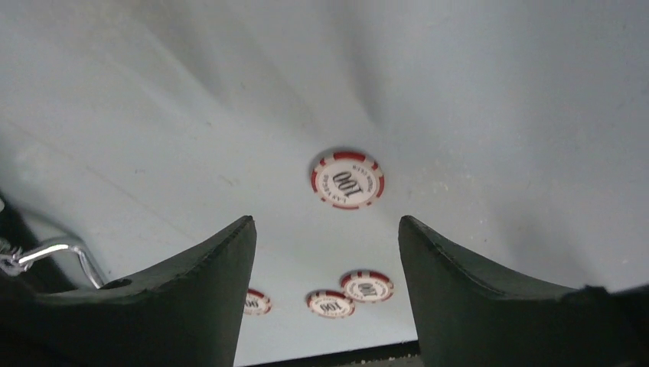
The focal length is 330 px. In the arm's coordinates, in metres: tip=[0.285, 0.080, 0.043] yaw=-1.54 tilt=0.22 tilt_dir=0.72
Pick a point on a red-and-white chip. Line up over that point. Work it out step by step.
Red-and-white chip: at (347, 181)
Spot straight below the gripper: (336, 169)
Gap right in the image ~ 0.007 m
Gap up in the image ~ -0.008 m
Image right, in the arm's axes = (cos(yaw), sin(yaw)) = (cos(-1.54), sin(-1.54)) = (0.031, -1.000)
Image up, in the arm's axes = (-sin(yaw), cos(yaw)) = (1.000, 0.031)
Move = gap right * image right + gap up * image up = 0.007 * (0.031, -1.000) + (-0.008) * (1.000, 0.031) = (-0.008, -0.007) m
Target = tip + move = (0.285, 0.080) + (-0.008, -0.007) = (0.277, 0.073) m
Length of the move = sqrt((-0.008)**2 + (-0.007)**2) = 0.011 m
Already lined up (within 0.02 m)? 0.011 < 0.02, so yes
